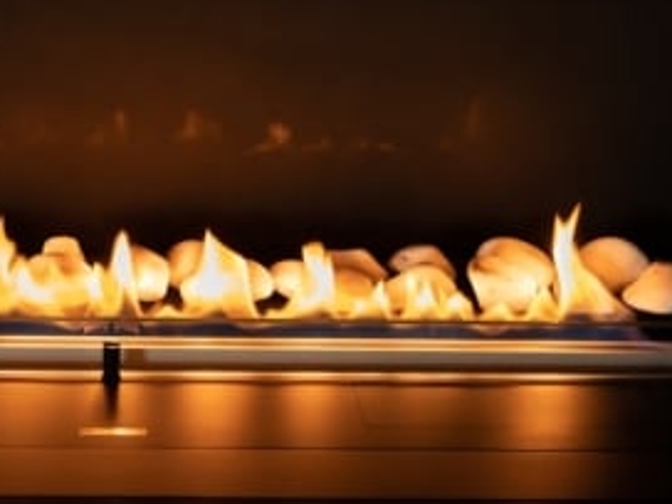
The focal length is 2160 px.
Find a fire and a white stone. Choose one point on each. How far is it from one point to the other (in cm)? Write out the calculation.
Fire: pixel (122, 285), depth ≈ 187.5 cm
White stone: pixel (510, 275), depth ≈ 190.8 cm
Offset in the image plane ≈ 34.2 cm
Depth offset = 190.8 − 187.5 = 3.3 cm
Total distance = √(offset in the image plane² + depth offset²) = √(34.2² + 3.3²) = 34.4 cm
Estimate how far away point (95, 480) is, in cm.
162.6
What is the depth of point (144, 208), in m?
2.048
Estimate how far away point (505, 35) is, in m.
1.981
